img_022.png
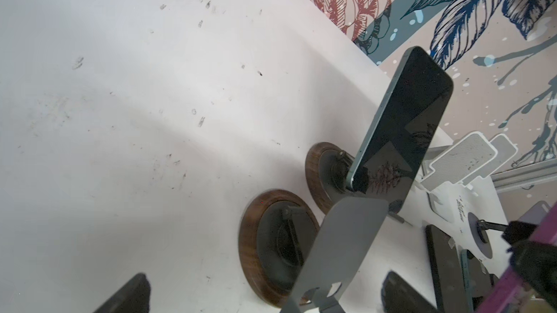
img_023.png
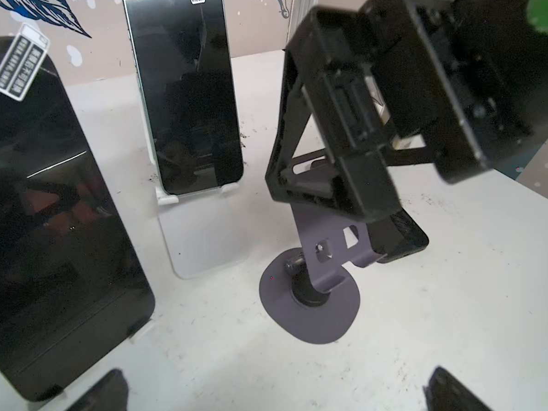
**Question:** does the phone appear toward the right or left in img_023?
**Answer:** Left

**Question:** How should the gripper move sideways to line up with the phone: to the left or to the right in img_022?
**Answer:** Right

